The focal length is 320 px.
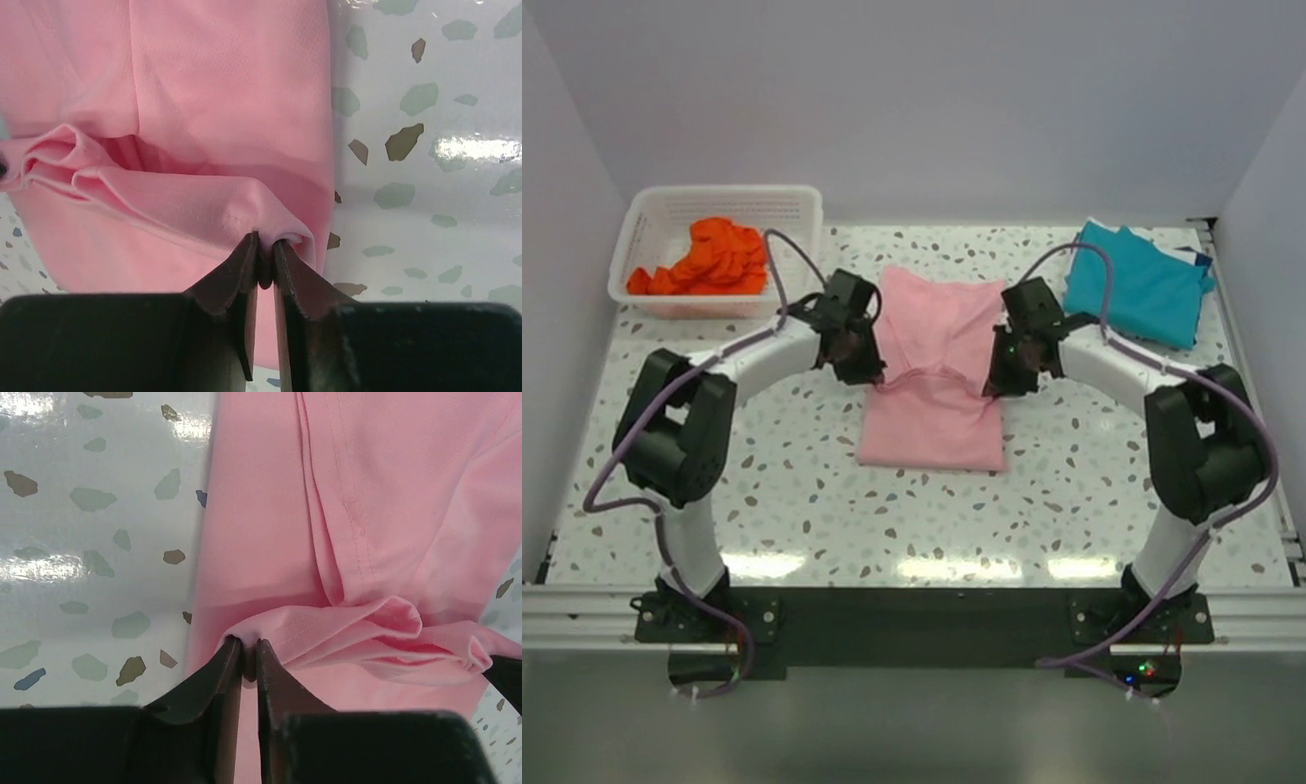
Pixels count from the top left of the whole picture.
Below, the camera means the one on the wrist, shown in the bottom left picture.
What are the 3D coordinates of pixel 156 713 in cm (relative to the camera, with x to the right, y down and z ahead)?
(-2.4, 2.7, 6.9)

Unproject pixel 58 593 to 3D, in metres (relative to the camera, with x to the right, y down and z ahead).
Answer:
(-0.095, 0.001, 0.144)

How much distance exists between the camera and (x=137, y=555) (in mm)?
150

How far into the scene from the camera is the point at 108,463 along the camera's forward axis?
0.431ft

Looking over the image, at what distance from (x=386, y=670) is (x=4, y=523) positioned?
210 mm

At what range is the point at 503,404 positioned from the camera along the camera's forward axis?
0.516 feet

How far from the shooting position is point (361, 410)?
152 millimetres

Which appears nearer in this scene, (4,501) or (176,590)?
(4,501)

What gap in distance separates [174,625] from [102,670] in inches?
1.75

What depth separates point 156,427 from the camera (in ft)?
0.435

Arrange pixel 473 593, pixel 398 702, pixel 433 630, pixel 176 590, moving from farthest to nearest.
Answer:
1. pixel 398 702
2. pixel 473 593
3. pixel 433 630
4. pixel 176 590

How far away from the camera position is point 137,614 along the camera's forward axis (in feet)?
0.530

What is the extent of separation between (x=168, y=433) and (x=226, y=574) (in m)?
0.070

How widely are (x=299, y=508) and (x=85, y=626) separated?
0.123 m

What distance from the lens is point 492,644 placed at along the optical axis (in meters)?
0.212

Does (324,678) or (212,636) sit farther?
(324,678)

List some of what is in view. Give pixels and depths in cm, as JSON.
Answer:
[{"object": "speckled table", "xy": [99, 554], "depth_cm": 14.4}, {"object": "pink t-shirt", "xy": [392, 515], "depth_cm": 16.8}]

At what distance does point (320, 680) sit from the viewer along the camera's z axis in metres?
0.210
